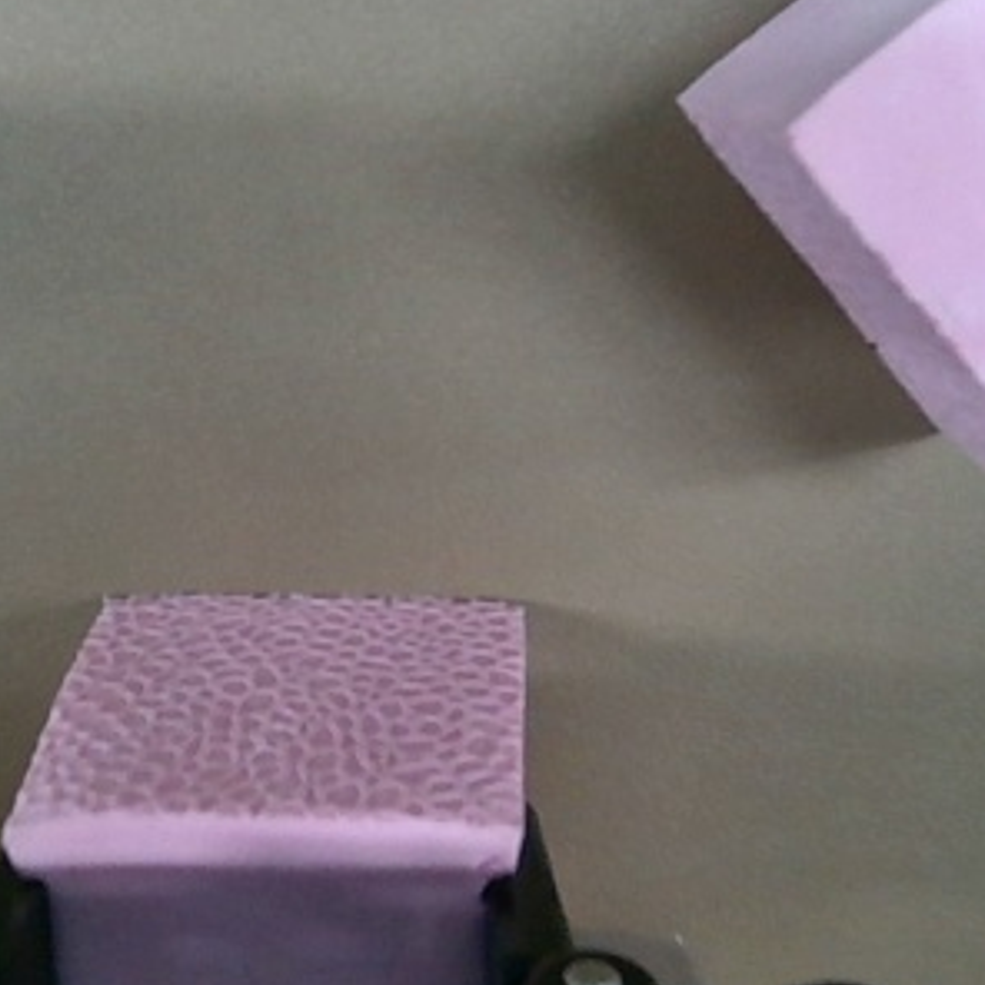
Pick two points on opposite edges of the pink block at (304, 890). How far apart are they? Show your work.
Physical size ≈ 4.5 cm
Edges: (51, 890), (480, 890)
Size in the image = 480 - 51 = 429 px
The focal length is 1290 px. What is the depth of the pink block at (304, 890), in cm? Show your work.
Depth = focal length · physical size / size in the image = 1290 · 4.5 / 429 = 13.5 cm
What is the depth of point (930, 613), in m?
0.181
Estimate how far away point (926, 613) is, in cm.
18.1
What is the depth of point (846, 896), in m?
0.194
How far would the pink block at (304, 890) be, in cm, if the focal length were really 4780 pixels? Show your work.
Depth = focal length · physical size / size in the image = 4780 · 4.5 / 429 = 50.1 cm
